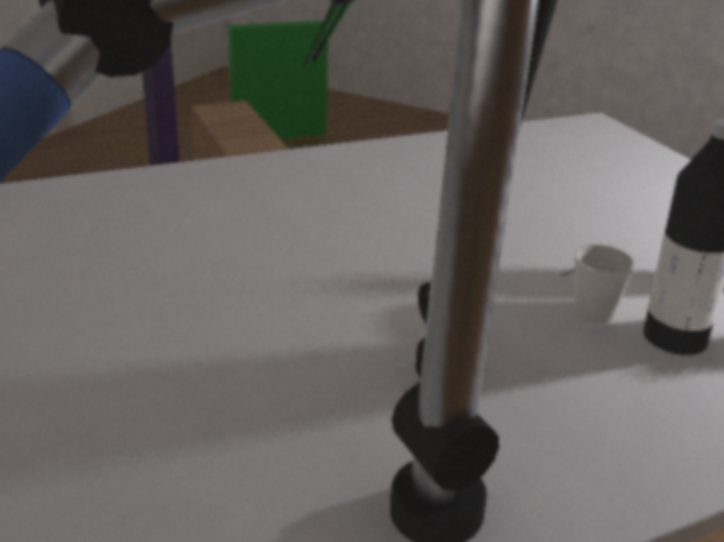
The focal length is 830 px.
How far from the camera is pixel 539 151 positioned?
1694mm

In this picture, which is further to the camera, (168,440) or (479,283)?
(168,440)

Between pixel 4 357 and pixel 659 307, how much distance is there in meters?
0.823

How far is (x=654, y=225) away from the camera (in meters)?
1.412

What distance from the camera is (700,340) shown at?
107.3 centimetres

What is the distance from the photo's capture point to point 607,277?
109.1 centimetres

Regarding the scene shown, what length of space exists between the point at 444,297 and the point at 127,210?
846 millimetres

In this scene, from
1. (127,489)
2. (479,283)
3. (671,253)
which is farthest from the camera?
(671,253)

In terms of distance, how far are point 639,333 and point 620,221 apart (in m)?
0.349

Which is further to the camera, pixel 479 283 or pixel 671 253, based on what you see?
pixel 671 253

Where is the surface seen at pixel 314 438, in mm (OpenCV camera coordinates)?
(-51, 184, 933)

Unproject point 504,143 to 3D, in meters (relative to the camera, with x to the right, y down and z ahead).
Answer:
(0.108, -0.096, 0.621)

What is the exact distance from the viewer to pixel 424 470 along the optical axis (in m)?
0.787

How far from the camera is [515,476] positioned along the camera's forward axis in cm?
88.7

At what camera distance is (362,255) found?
1.291 meters

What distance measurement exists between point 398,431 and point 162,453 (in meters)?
0.271

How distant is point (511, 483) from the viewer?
87.8 cm
